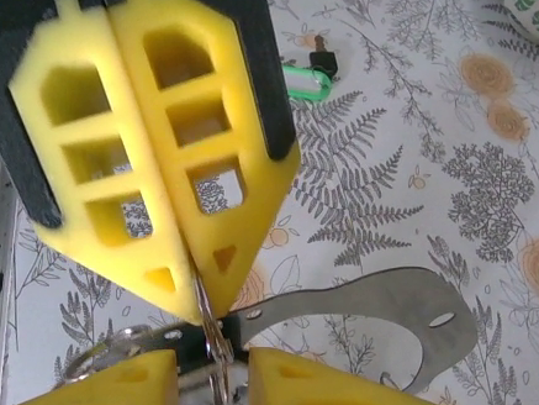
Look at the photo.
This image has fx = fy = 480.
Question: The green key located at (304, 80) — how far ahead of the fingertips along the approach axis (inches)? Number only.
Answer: 9.8

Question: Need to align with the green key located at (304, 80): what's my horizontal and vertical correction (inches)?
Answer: right by 2.5; up by 0.1

